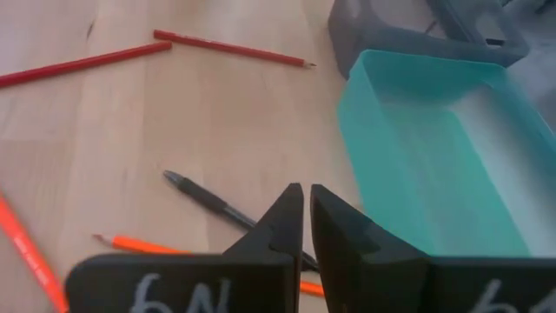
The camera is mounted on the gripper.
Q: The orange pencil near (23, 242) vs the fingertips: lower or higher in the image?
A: The orange pencil near (23, 242) is lower in the image.
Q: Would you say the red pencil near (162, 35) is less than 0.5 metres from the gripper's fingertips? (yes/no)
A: Yes
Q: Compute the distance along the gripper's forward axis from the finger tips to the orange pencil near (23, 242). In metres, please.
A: 0.048 metres in the pointing direction.
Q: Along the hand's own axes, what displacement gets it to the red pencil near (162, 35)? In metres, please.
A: You'd move 0.128 metres to the left, 0.069 metres up and 0.214 metres forward.
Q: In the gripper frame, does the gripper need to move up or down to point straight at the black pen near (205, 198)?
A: For pointing at the black pen near (205, 198), the required vertical shift in gripper coordinates is down.
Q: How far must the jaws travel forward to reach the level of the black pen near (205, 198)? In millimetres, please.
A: 96 millimetres more.
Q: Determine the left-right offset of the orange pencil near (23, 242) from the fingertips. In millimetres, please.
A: Maybe 169 millimetres to the left.
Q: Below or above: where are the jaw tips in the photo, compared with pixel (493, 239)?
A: In the photo, the jaw tips are above pixel (493, 239).
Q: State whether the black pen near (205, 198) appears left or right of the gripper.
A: For the black pen near (205, 198), it's left.
